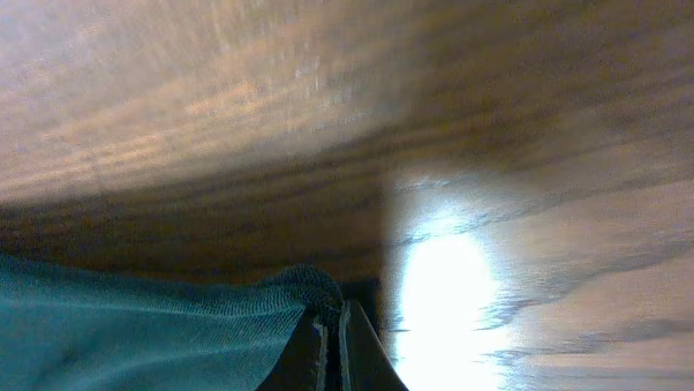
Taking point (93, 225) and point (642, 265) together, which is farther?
point (93, 225)

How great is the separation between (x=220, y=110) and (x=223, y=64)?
1.7 centimetres

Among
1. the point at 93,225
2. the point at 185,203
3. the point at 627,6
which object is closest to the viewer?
the point at 627,6

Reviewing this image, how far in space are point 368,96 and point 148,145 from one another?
0.323 ft

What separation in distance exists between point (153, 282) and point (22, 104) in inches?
4.15

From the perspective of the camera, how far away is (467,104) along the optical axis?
114 mm

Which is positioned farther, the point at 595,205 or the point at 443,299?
the point at 443,299

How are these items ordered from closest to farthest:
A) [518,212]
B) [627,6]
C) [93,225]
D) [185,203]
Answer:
[627,6] < [518,212] < [185,203] < [93,225]

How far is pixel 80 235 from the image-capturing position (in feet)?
0.610

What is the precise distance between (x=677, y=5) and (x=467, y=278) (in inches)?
3.63

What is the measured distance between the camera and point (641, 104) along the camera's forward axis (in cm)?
10.1

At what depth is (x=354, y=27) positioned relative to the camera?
117 millimetres

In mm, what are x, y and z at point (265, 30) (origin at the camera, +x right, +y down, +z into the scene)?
(-28, -56, 126)

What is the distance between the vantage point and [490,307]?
131 millimetres

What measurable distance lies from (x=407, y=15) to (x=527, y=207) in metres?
0.069

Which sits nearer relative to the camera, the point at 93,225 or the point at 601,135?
the point at 601,135

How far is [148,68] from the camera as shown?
14.4 cm

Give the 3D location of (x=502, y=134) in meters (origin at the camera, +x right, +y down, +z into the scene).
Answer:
(0.047, -0.018, 0.114)

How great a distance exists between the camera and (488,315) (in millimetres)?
132

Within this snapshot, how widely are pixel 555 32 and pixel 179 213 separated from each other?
15.2 cm

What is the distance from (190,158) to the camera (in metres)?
0.151

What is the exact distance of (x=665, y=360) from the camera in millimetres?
118

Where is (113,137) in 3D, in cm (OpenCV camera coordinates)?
(-10.3, -2.5, 16.0)
